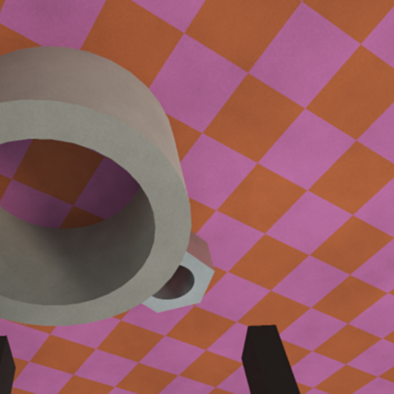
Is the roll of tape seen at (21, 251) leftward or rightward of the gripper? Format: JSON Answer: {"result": "left"}
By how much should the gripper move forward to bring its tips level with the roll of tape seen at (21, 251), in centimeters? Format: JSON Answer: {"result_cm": 7.9}
